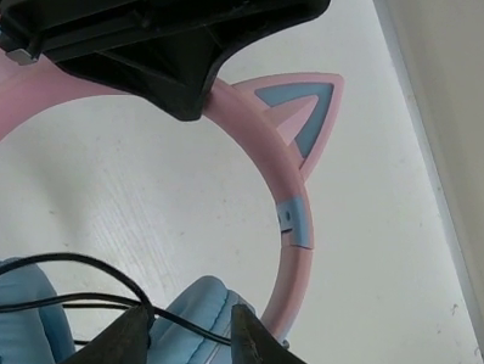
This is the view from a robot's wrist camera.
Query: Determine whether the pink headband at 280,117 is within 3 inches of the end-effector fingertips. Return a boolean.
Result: false
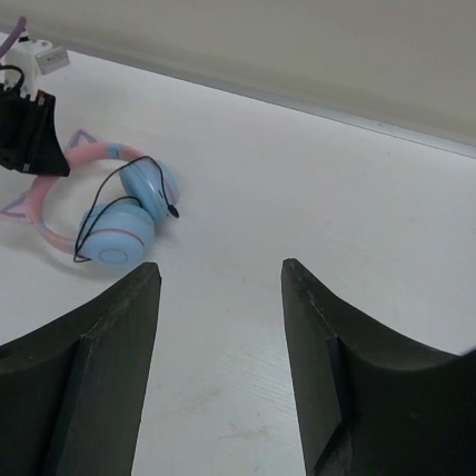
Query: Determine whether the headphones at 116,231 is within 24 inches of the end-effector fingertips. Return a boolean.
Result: true
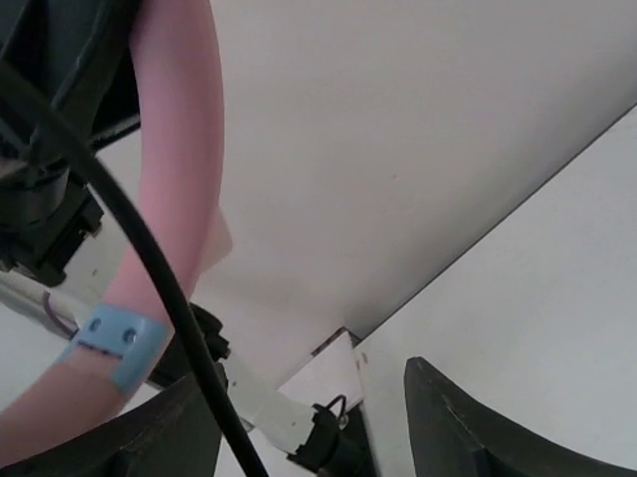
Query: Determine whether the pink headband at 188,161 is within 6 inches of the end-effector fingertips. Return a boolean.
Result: true
